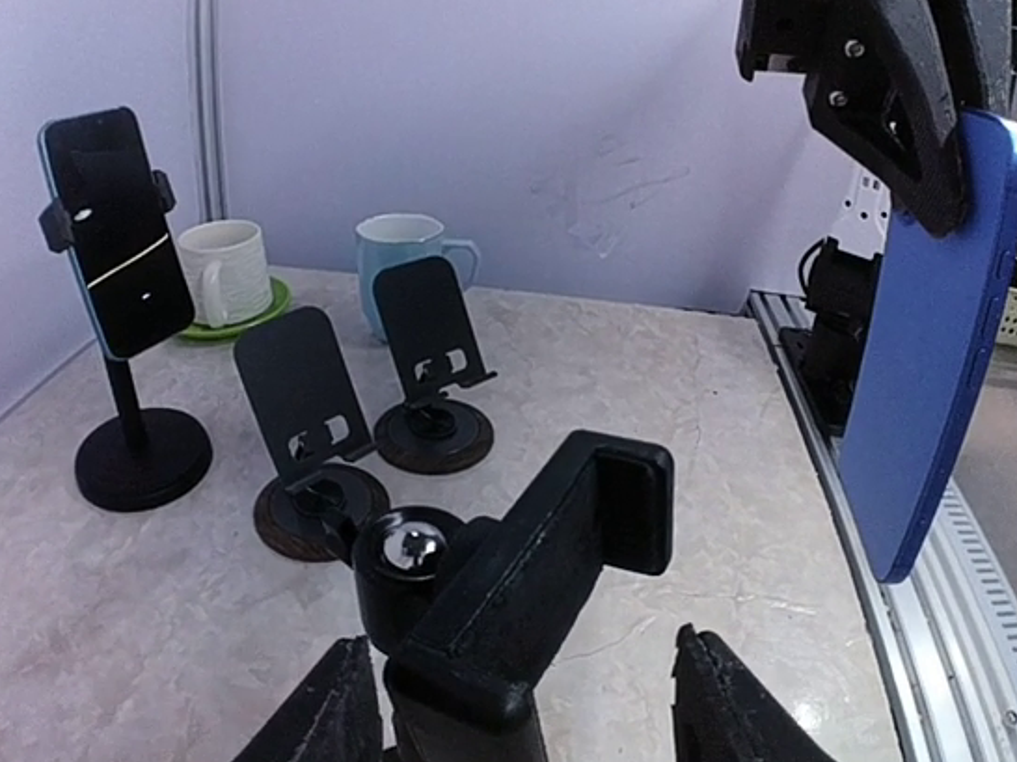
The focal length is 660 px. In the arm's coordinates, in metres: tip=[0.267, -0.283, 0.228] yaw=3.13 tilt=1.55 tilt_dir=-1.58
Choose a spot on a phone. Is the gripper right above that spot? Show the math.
Phone: at (95, 157)
Going straight down, the gripper lands at: (526, 666)
Error right in the picture ≈ -0.243 m
Error up in the picture ≈ 0.270 m
Picture right, in the arm's axes = (cos(yaw), sin(yaw)) = (cos(3.13), sin(3.13)) = (-1.000, 0.012)
Picture up, in the arm's axes = (-sin(yaw), cos(yaw)) = (-0.012, -1.000)
Move = error right × picture right + error up × picture up = -0.243 × (-1.000, 0.012) + 0.270 × (-0.012, -1.000) = (0.240, -0.273) m
Goal = tip + move = (0.267, -0.283) + (0.240, -0.273) = (0.507, -0.556) m
Distance to move = √(0.240² + (-0.273)²) = 0.363 m
Lined up (within 0.02 m)? 0.363 ≥ 0.02, so no
